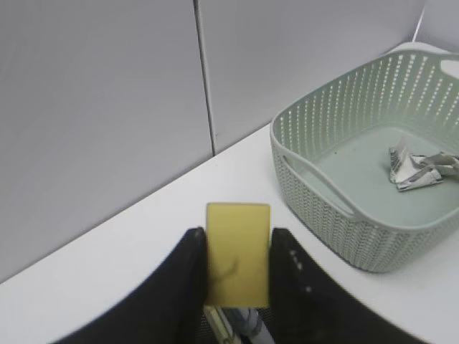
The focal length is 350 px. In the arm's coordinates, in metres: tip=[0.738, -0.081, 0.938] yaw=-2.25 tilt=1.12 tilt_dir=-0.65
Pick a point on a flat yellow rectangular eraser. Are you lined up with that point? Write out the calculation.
Flat yellow rectangular eraser: pixel (238, 254)
Where the gripper would land if lowered straight down: (237, 262)
Error right in the image: about 0.000 m
Error up in the image: about -0.001 m
Image right, in the arm's axes = (cos(yaw), sin(yaw)) = (cos(-2.25), sin(-2.25)) = (-0.628, -0.778)
Image up, in the arm's axes = (-sin(yaw), cos(yaw)) = (0.778, -0.628)
Move = error right * image right + error up * image up = 0.000 * (-0.628, -0.778) + (-0.001) * (0.778, -0.628) = (-0.001, 0.001) m
Goal = tip + move = (0.738, -0.081) + (-0.001, 0.001) = (0.737, -0.080) m
Distance to move = sqrt((-0.001)^2 + 0.001^2) = 0.001 m
Lined up (within 0.02 m)? 0.001 < 0.02, so yes
